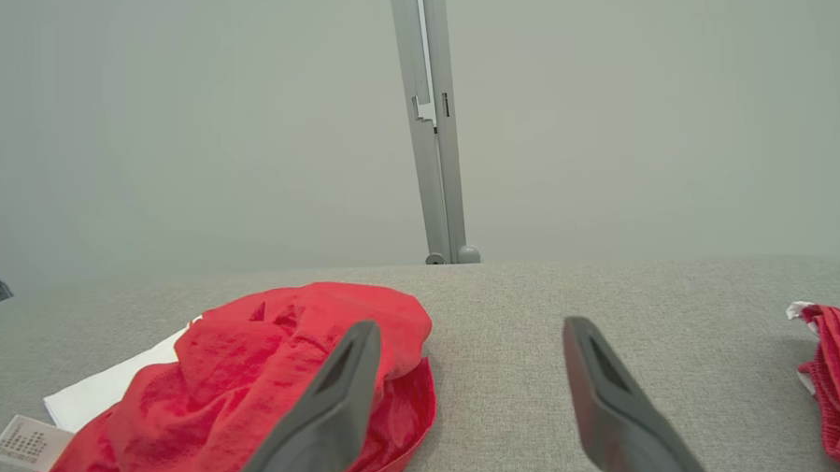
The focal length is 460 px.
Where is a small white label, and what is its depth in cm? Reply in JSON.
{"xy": [29, 445], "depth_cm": 24.8}
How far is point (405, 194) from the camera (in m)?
0.783
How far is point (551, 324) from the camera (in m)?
0.381
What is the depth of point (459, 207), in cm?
79.9
